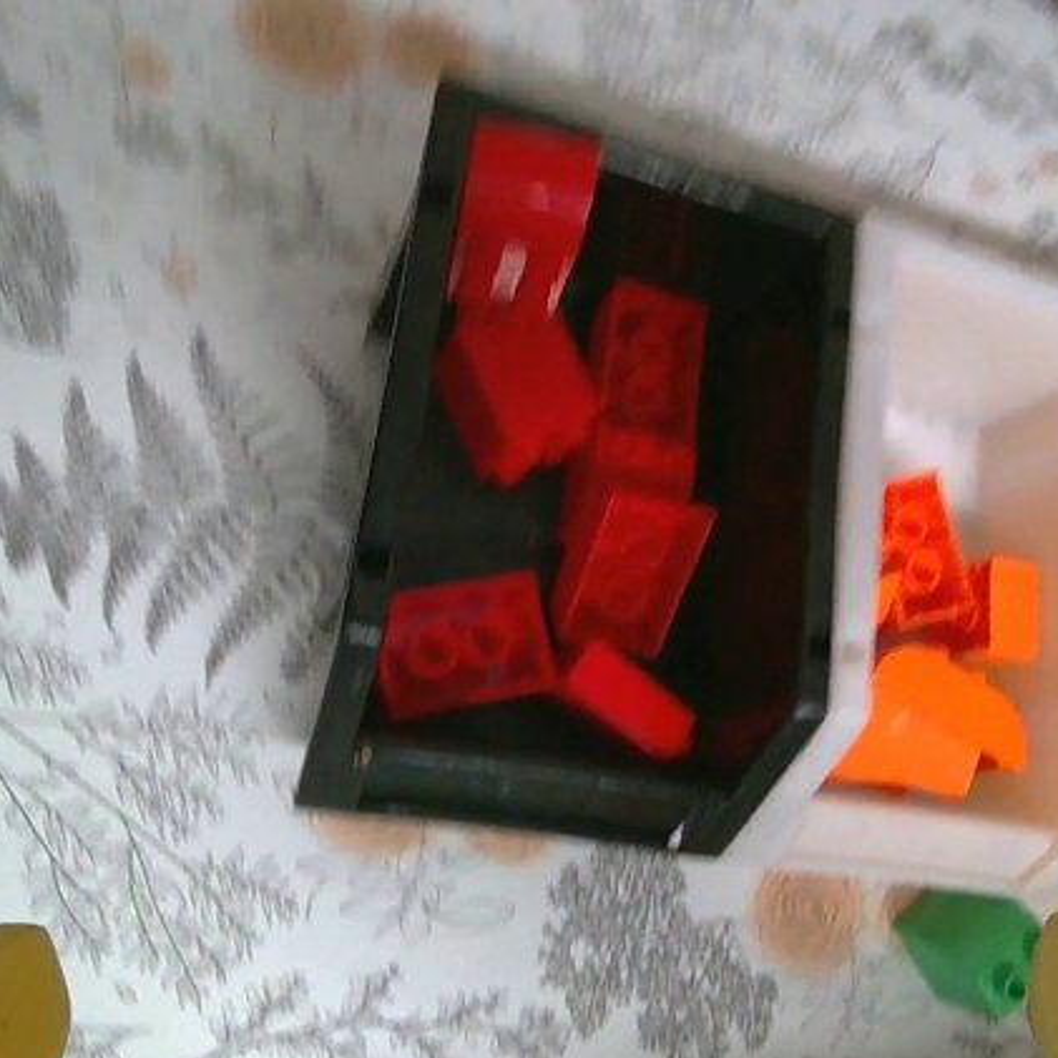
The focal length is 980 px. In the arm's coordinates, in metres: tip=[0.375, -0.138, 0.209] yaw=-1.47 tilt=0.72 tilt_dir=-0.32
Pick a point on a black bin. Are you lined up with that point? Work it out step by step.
Black bin: at (496, 785)
Where the gripper would land if it went straight down: (308, 857)
Offset right in the picture ~ 0.042 m
Offset up in the picture ~ 0.020 m
Picture right, in the arm's axes = (cos(yaw), sin(yaw)) = (cos(-1.47), sin(-1.47)) = (0.101, -0.995)
Picture up, in the arm's axes = (-sin(yaw), cos(yaw)) = (0.995, 0.101)
Move = offset right * picture right + offset up * picture up = 0.042 * (0.101, -0.995) + 0.020 * (0.995, 0.101) = (0.024, -0.040) m
New position = tip + move = (0.375, -0.138) + (0.024, -0.040) = (0.399, -0.178) m
Distance to move = sqrt(0.024**2 + (-0.040)**2) = 0.047 m
Lined up (within 0.02 m)? 0.047 >= 0.02, so no
